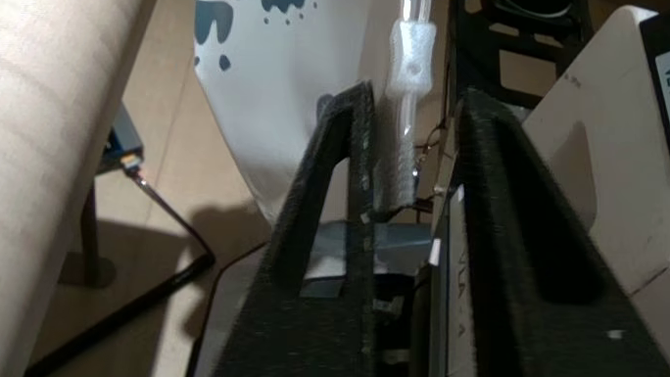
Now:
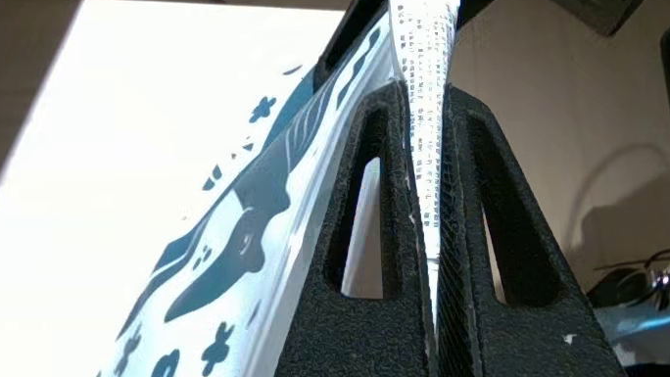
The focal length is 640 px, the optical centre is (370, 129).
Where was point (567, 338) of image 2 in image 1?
on the gripper
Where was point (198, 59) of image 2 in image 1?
out of view
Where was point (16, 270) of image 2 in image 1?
out of view
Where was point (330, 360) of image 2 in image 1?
on the gripper
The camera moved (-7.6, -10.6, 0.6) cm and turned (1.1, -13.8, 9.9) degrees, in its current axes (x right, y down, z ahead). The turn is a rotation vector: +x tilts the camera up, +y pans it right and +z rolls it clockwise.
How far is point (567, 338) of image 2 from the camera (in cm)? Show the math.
In image 1: it moves with the camera, so can't triangulate
Estimated depth ≈ 8.0 cm
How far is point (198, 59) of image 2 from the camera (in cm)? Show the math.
In image 1: out of view, so can't triangulate
Estimated depth ≈ 35.1 cm
